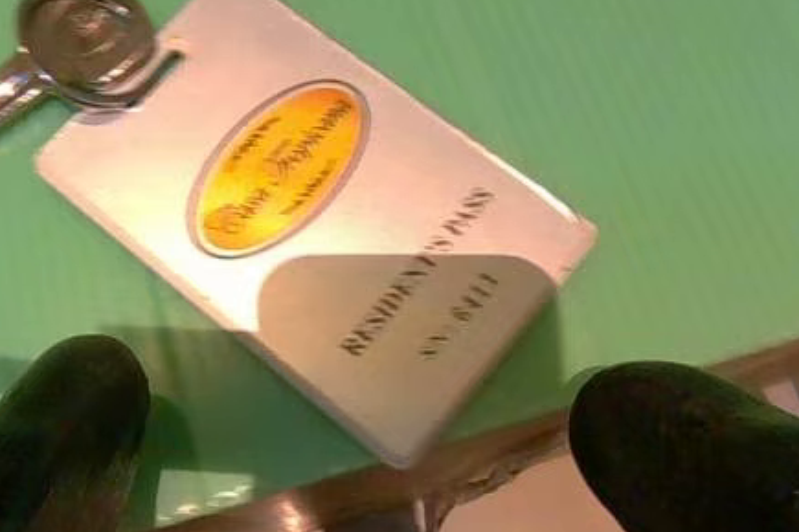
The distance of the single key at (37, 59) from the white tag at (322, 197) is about 5.8cm.
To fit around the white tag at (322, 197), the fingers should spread 5.4cm.
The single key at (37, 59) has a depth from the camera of 13.2cm.
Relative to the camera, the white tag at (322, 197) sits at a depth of 12.7cm.
